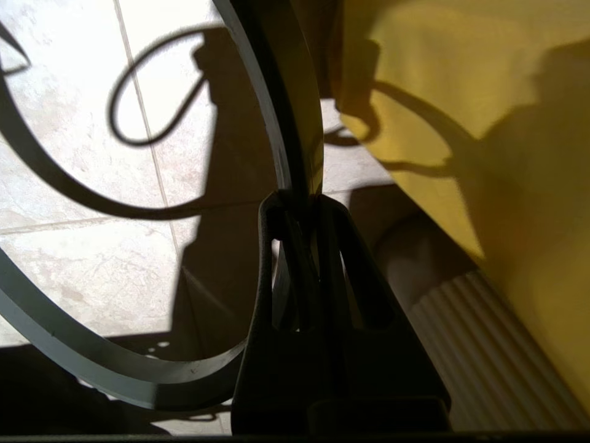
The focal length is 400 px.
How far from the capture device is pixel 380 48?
258mm

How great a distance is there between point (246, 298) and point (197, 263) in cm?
7.6

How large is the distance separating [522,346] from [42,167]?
41.0 cm

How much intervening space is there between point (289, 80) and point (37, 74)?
29.1cm

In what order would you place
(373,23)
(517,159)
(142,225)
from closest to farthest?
(517,159) → (373,23) → (142,225)

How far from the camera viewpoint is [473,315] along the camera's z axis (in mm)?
309

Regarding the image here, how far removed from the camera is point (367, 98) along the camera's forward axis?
0.295m

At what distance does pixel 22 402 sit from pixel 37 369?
0.065m

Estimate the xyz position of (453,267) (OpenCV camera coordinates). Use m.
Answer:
(0.138, 0.041, 0.354)

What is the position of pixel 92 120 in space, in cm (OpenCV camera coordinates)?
(-17.4, -8.6, 33.1)

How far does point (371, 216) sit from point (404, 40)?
220 mm

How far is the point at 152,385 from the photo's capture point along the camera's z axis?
206 mm

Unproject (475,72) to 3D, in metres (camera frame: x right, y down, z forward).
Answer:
(0.089, -0.074, 0.200)

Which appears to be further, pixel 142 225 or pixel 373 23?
pixel 142 225

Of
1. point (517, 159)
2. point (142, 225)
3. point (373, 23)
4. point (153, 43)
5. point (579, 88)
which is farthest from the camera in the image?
point (142, 225)

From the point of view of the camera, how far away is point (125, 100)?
1.071ft

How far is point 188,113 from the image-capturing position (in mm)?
340

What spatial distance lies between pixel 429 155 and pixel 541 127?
90mm

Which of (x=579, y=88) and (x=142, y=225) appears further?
(x=142, y=225)

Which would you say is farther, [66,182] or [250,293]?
[250,293]

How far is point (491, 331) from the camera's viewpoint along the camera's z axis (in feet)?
0.957

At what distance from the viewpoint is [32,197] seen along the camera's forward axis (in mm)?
358

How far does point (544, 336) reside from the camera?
231 millimetres
